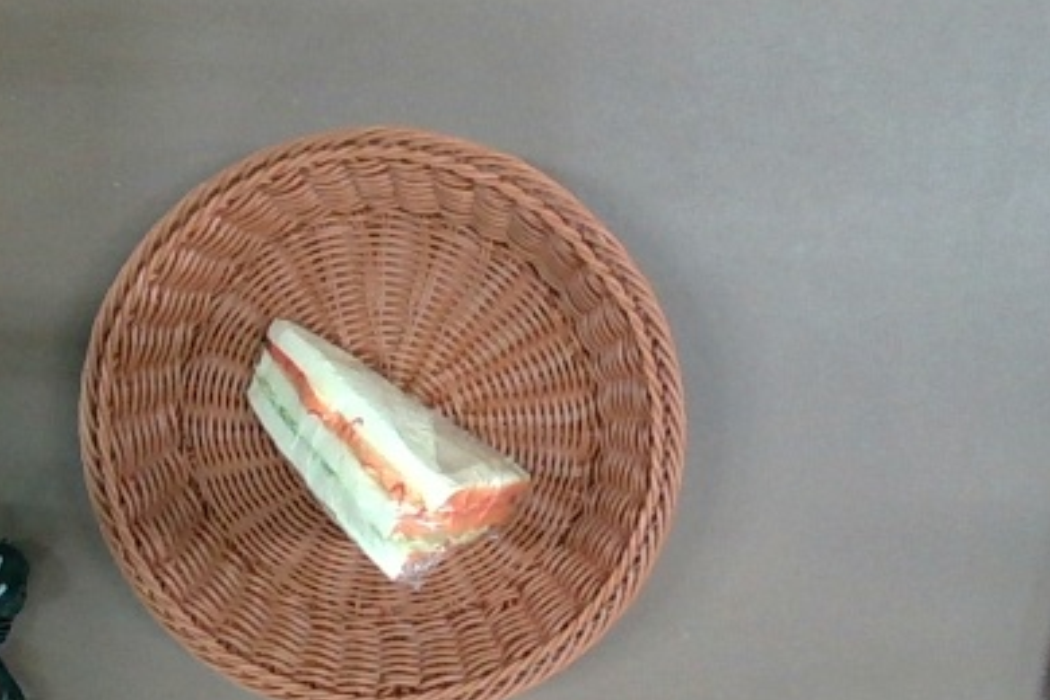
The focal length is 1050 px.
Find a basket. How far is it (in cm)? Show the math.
Pixel: (173, 566)
Opposite edges: (79, 425), (682, 425)
Apparent size = 682 - 79 = 603 px
True size ≈ 29.3 cm
Distance from the camera = focal length · true size / apparent size = 1050 · 29.3 / 603 = 51.0 cm
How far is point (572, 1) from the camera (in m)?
0.52
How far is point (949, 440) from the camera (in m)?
0.55
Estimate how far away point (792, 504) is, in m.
0.56
